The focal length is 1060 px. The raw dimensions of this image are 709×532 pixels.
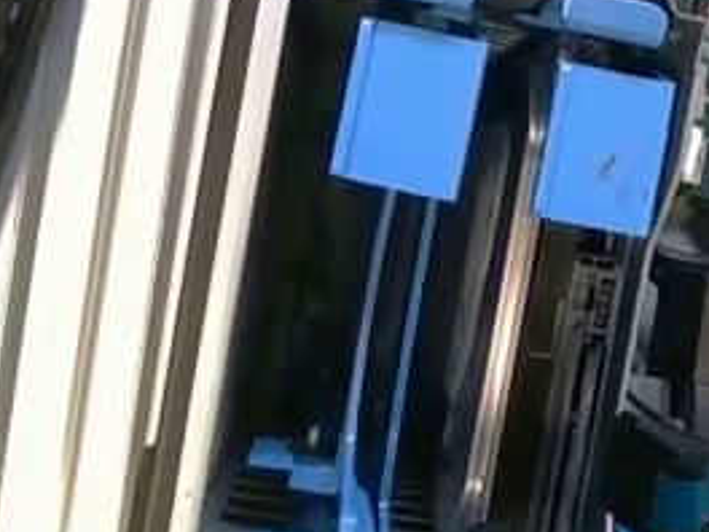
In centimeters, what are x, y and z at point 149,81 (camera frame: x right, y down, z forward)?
(-6.1, -5.6, 33.0)

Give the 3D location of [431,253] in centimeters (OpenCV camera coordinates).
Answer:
(1.6, -0.3, 21.5)

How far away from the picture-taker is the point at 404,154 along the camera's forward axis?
0.172m

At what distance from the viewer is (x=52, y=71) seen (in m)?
0.330

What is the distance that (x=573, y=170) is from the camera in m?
0.173

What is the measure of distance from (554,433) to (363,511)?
1.63 inches

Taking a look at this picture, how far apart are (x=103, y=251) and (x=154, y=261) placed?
15mm

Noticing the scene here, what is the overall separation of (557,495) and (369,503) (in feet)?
0.132

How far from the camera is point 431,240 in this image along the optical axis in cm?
21.4

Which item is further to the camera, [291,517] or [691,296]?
[691,296]

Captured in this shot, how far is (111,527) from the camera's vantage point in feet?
1.119

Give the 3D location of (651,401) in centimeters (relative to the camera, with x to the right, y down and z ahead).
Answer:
(6.8, 3.1, 23.8)

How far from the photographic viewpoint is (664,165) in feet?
0.576

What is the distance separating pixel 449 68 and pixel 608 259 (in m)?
0.043

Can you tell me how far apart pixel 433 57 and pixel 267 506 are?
10.1 centimetres

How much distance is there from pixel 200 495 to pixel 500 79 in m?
0.089

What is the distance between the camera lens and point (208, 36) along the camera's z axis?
32.9 cm

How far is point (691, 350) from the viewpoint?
0.793 ft

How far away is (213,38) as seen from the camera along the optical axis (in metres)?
0.329
